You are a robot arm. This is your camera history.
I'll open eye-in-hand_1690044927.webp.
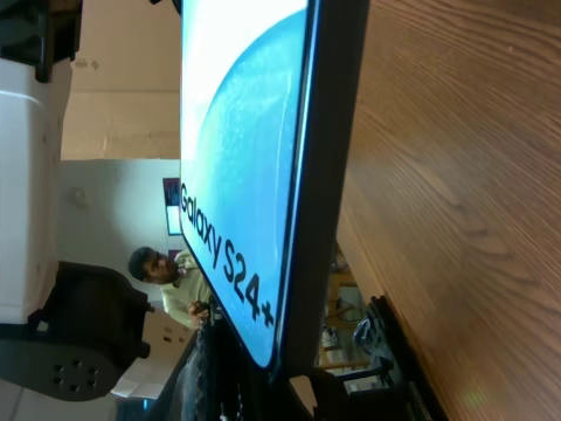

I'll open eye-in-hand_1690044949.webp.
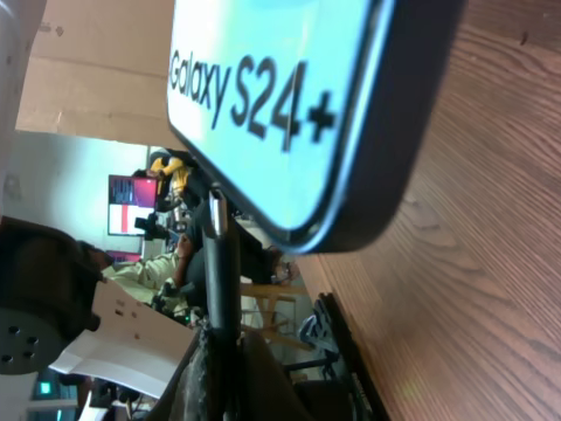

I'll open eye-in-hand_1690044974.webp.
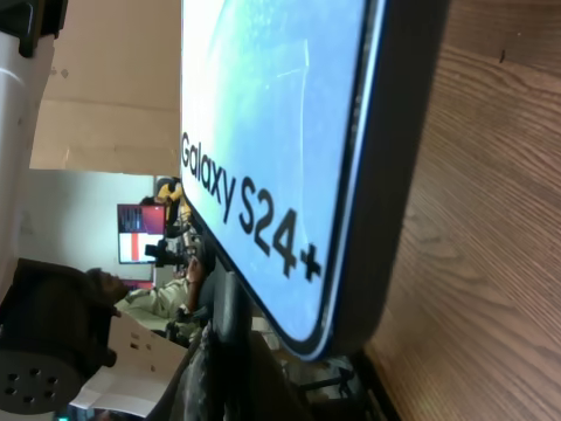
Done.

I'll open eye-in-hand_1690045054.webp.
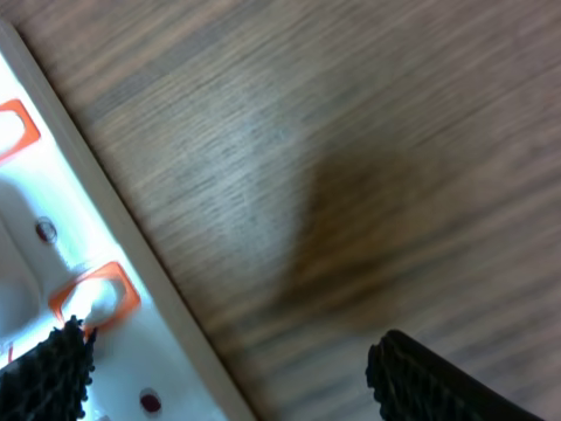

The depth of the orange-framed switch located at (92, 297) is 10.0 cm.
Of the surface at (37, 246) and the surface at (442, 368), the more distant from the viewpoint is the surface at (37, 246).
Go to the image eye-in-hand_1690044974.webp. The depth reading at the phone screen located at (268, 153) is 5.3 cm.
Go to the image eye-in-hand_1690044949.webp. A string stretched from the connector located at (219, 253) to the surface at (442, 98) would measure 36.5 cm.
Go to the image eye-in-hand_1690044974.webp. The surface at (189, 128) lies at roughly 9.1 cm from the camera.
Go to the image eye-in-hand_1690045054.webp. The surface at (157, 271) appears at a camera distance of 11.5 cm.
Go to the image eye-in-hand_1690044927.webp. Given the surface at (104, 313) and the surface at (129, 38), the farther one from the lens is the surface at (129, 38).
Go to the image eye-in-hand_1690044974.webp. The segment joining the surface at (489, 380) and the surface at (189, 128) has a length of 34.2 cm.
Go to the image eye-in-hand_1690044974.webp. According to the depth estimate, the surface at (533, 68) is 30.2 cm from the camera.
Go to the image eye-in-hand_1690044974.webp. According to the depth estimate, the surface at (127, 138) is 76.1 cm from the camera.
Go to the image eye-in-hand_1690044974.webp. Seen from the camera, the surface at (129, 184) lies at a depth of 349.5 cm.
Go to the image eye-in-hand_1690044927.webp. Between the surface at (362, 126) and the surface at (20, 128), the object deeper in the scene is the surface at (362, 126).
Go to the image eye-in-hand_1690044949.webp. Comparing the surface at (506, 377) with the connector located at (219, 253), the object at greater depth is the surface at (506, 377).
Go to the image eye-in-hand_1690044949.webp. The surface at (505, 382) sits 30.0 cm from the camera.
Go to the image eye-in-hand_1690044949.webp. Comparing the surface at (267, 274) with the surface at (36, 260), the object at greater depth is the surface at (267, 274).
